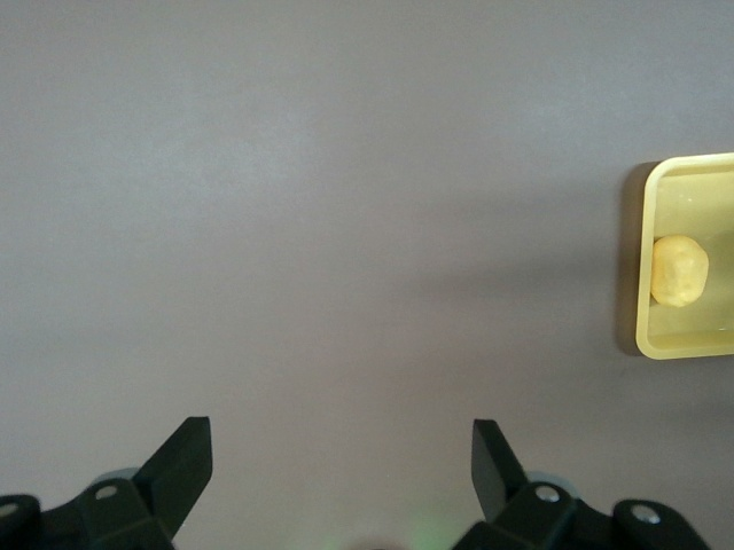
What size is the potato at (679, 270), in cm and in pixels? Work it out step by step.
Physical size ~ 8.8 cm
Edge pixels: (677, 306), (682, 236)
Size in pixels = sqrt((682 - 677)**2 + (306 - 236)**2) = 70 px
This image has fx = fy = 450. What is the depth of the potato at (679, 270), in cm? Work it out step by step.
Distance = focal length * physical size / size in pixels = 450 * 8.8 / 70 = 56.6 cm
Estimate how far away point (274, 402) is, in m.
0.613
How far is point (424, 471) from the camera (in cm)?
63.4
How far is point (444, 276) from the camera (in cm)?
57.8
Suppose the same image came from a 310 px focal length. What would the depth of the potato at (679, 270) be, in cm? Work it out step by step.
Distance = focal length * physical size / size in pixels = 310 * 8.8 / 70 = 39.0 cm
